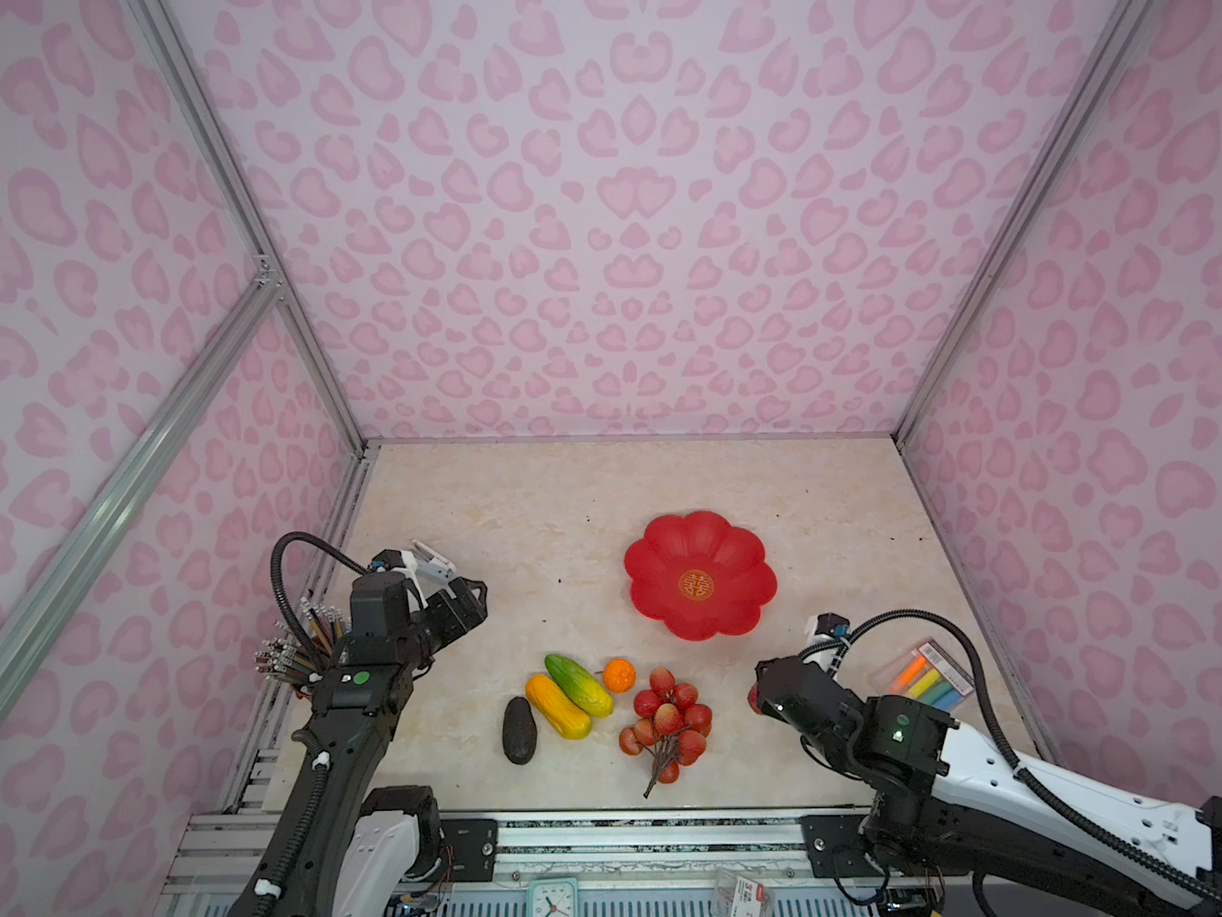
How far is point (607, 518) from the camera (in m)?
1.101
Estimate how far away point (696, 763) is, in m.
0.813
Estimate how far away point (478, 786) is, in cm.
80.3
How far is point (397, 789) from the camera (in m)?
0.683
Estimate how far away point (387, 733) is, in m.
0.560
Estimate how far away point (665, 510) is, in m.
1.107
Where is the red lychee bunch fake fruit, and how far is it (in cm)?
(670, 725), 76.6 cm
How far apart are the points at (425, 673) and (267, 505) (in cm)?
48.4
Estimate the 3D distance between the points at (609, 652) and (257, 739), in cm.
56.1
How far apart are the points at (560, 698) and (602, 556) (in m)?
0.281
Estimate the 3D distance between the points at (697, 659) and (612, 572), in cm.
21.0
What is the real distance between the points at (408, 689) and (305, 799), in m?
0.151
